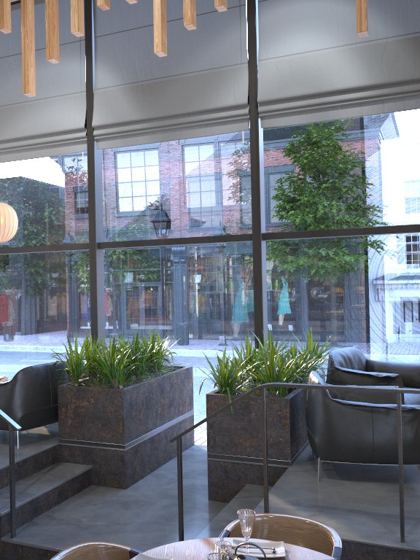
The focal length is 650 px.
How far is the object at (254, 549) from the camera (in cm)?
299.8
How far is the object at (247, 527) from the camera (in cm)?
287.4
